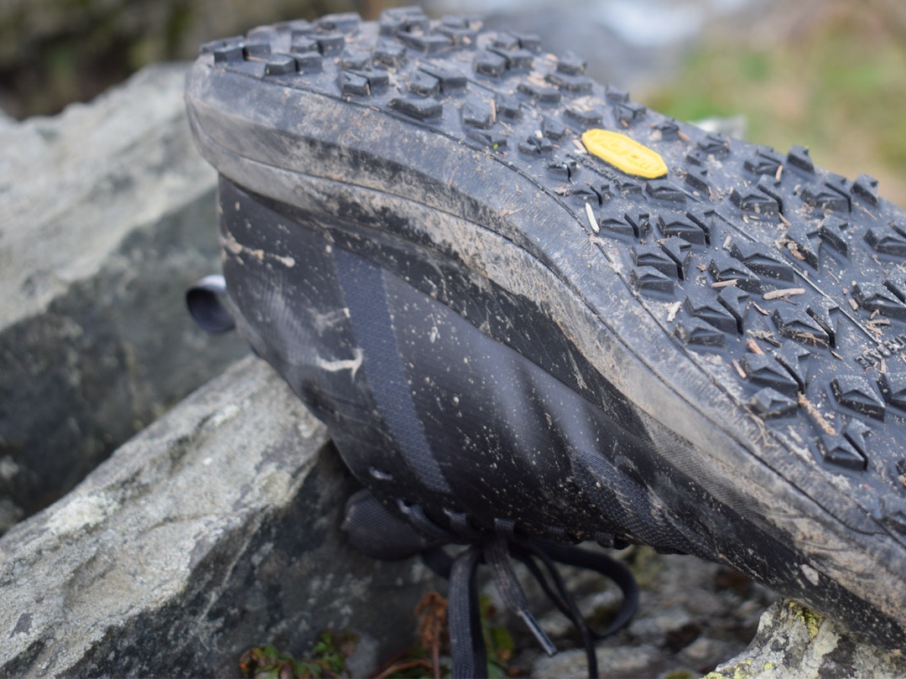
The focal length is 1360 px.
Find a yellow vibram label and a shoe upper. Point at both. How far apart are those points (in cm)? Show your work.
Yellow vibram label: at (624, 153), depth ~ 39.3 cm
Shoe upper: at (644, 336), depth ~ 34.4 cm
Gap across the image ~ 5.3 cm
Depth gap = 39.3 - 34.4 = 4.9 cm
Distance = sqrt(gap across the image**2 + depth gap**2) = sqrt(5.3**2 + 4.9**2) = 7.2 cm
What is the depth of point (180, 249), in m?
0.553
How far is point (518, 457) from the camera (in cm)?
38.2
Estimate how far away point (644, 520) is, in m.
0.368
